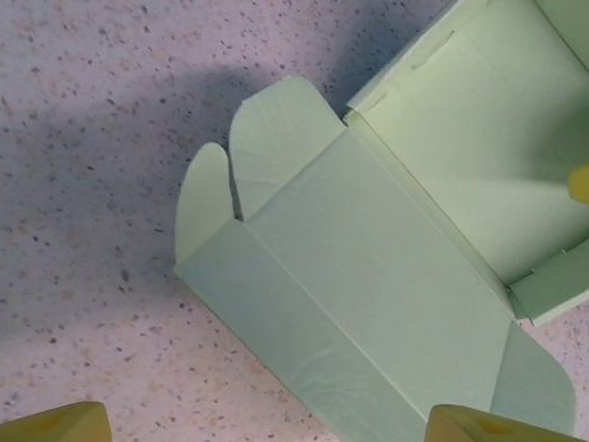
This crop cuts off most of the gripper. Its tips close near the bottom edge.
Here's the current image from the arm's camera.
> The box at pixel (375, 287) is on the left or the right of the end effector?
right
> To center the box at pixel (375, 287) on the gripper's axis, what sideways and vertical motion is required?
right 0.045 m; down 0.021 m
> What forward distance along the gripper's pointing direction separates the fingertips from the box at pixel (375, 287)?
0.096 m
